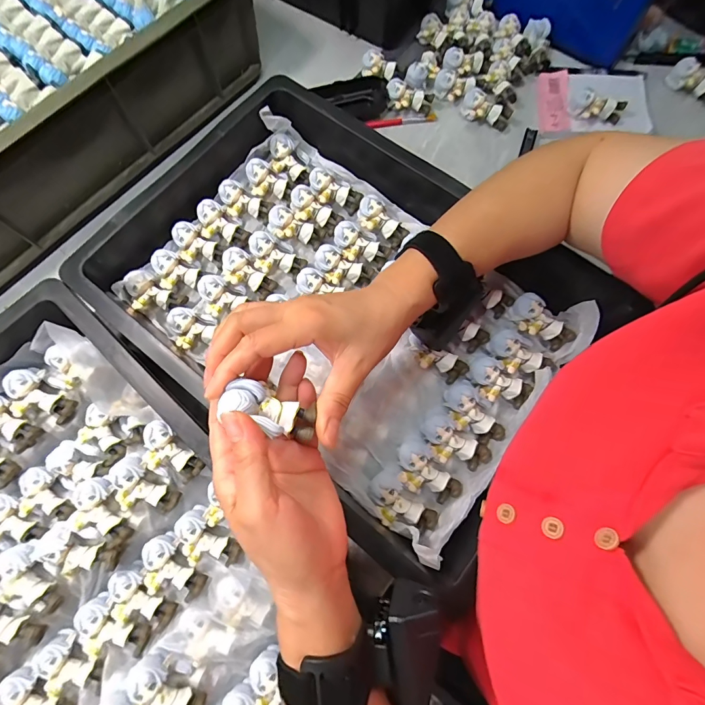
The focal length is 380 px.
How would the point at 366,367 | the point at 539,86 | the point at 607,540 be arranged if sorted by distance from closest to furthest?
the point at 607,540 → the point at 366,367 → the point at 539,86

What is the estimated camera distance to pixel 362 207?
0.398 meters

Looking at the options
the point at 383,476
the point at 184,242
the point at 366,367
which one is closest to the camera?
the point at 366,367

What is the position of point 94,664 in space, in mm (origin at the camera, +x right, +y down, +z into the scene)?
(-209, 253, 306)

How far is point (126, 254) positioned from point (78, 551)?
0.876 feet

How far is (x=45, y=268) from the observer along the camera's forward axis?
1.433ft

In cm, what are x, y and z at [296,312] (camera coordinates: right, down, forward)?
(-3.6, -2.6, 24.0)

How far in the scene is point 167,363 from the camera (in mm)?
313

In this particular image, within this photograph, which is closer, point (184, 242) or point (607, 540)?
point (607, 540)

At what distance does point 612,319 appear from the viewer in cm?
32.7

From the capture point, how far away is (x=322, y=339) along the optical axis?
0.241 metres

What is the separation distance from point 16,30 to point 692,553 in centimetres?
74.5

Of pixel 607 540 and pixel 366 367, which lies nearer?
pixel 607 540

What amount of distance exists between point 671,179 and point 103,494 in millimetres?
464

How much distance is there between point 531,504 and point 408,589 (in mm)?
90

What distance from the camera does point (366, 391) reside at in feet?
1.200

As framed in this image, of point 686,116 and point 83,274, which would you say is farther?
point 686,116

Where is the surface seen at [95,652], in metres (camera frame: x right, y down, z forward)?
(-0.206, 0.241, 0.302)

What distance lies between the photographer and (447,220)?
0.986ft

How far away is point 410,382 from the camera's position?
0.368m

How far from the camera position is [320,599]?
200 millimetres

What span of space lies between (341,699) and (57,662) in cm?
25.9

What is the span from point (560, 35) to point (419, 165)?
0.236 metres
